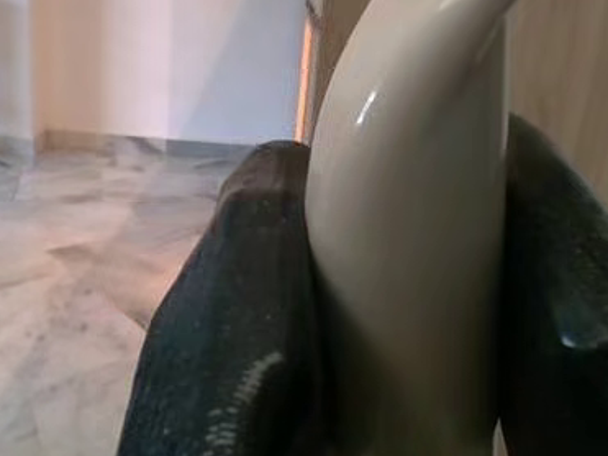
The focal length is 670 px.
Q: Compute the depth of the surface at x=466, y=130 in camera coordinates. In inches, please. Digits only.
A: 2.4
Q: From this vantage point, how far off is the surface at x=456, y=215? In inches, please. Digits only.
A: 2.5
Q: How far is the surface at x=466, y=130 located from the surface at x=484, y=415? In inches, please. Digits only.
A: 1.3
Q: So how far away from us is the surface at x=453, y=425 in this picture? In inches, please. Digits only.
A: 2.9
